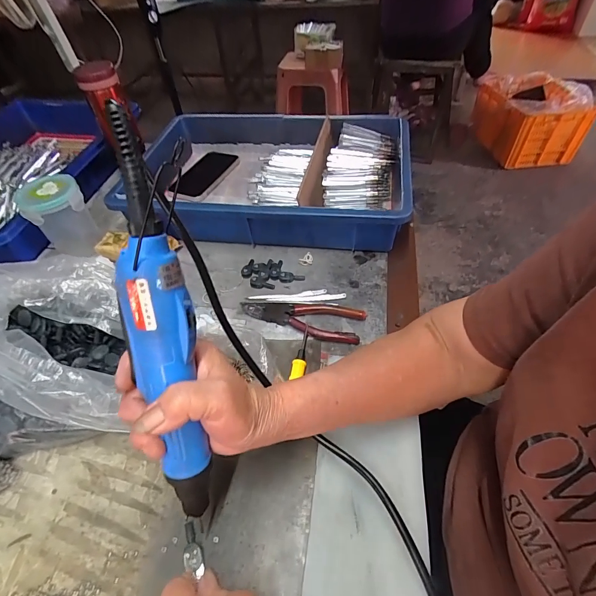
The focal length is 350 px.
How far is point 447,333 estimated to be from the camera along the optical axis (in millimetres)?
301

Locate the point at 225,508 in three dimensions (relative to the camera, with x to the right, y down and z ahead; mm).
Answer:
(-64, 185, 312)

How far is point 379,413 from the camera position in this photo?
1.011 feet

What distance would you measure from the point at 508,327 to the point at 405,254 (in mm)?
249

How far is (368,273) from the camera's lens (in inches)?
18.94

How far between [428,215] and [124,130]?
1.440 metres

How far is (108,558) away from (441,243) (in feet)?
4.322

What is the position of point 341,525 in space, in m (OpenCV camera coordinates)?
(0.036, 0.186, 0.291)

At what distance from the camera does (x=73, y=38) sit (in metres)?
1.549

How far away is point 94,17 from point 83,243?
1615 millimetres

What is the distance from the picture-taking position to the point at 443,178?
1550mm

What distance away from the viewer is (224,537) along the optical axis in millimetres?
298

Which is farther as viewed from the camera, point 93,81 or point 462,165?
point 462,165

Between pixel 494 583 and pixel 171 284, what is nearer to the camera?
pixel 171 284

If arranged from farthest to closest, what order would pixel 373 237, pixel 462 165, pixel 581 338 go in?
pixel 462 165 > pixel 373 237 > pixel 581 338

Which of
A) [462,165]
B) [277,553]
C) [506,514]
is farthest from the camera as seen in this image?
[462,165]

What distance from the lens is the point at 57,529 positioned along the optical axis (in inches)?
12.15

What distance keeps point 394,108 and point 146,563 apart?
187.4 centimetres

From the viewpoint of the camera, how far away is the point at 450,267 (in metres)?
1.258

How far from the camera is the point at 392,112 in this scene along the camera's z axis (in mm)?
1717

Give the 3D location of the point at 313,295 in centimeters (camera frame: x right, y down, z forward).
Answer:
(2.1, -0.3, 45.9)

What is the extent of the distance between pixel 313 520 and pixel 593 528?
0.622ft
